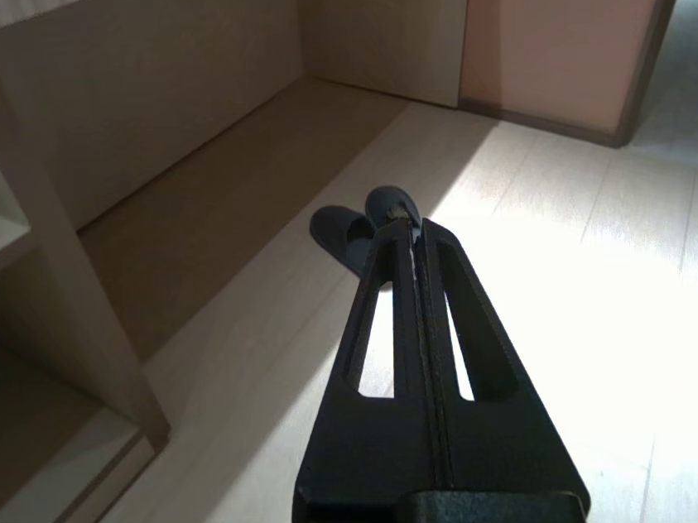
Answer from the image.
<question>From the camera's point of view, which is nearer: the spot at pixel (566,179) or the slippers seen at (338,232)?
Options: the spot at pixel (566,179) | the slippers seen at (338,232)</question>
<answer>the slippers seen at (338,232)</answer>
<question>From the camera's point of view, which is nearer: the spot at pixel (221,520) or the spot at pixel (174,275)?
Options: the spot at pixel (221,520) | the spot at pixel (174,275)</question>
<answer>the spot at pixel (221,520)</answer>
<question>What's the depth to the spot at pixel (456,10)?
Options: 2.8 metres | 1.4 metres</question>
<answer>1.4 metres</answer>
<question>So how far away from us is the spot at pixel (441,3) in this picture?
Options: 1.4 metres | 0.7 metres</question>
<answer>1.4 metres</answer>
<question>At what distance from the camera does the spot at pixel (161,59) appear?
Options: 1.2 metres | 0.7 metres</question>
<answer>1.2 metres</answer>
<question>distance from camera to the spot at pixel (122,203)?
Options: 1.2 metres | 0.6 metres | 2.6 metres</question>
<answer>1.2 metres</answer>
